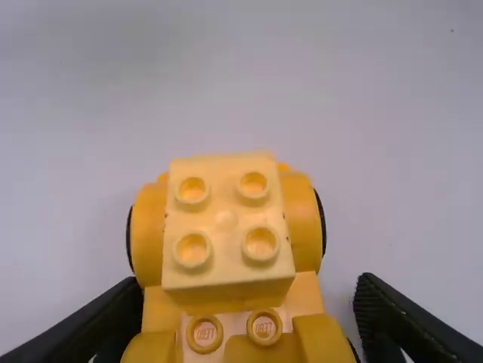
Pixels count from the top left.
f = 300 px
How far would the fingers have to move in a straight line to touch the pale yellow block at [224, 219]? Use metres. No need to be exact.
0.03
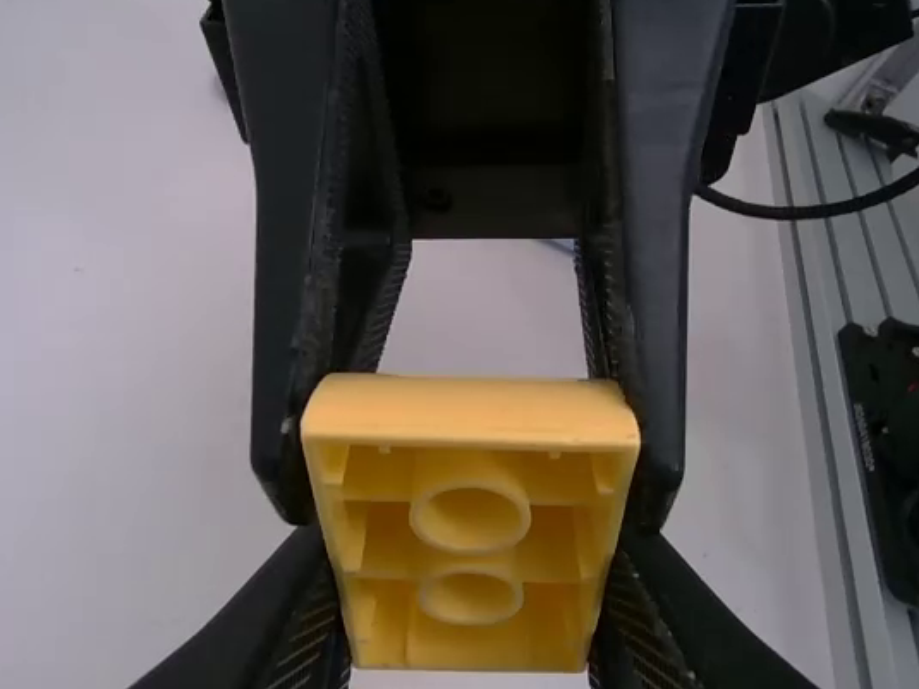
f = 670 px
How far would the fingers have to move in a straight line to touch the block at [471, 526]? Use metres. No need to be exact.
0.02
